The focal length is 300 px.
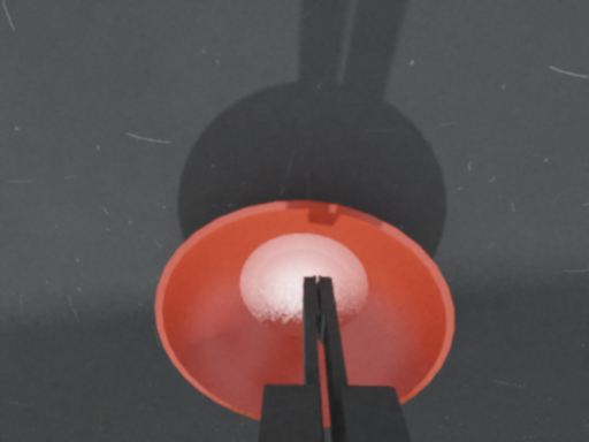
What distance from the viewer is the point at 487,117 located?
126mm

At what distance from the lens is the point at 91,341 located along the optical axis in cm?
19.9

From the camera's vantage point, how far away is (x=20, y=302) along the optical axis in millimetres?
188

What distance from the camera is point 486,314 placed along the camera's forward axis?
16.9 cm

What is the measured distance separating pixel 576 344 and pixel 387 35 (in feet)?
0.65

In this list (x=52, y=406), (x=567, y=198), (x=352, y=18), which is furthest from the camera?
(x=52, y=406)

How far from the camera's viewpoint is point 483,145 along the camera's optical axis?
0.13 m

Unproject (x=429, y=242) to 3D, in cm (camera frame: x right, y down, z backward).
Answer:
(6.8, 1.1, -15.2)

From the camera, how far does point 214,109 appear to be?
0.13m

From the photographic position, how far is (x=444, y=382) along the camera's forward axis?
0.637ft

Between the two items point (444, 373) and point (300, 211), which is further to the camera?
point (444, 373)

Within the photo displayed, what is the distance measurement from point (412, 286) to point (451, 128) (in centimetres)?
7.1

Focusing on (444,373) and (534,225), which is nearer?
(534,225)

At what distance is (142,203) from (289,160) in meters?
0.08

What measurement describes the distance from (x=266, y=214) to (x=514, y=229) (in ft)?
0.39

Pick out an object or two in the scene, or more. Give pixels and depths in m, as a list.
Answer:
- bowl [258,299]: 0.170 m

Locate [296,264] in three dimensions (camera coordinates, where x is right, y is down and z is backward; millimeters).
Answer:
(1, 22, -158)

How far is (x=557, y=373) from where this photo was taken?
0.605 feet
